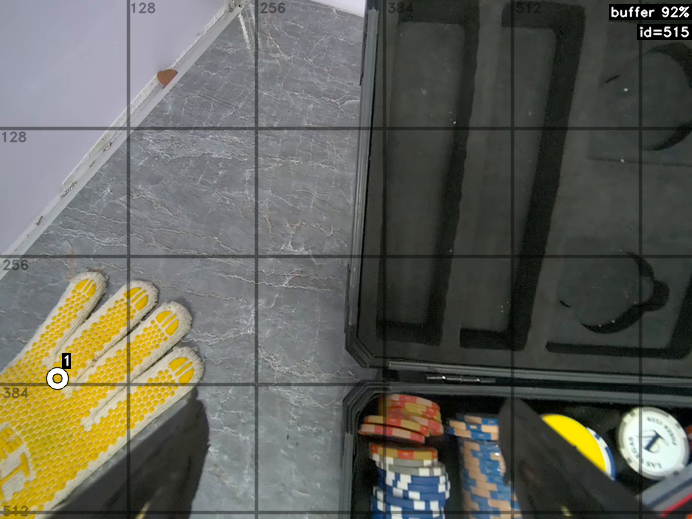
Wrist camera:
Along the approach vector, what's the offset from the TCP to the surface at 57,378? 89 millimetres
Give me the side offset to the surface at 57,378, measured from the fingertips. left 206 millimetres
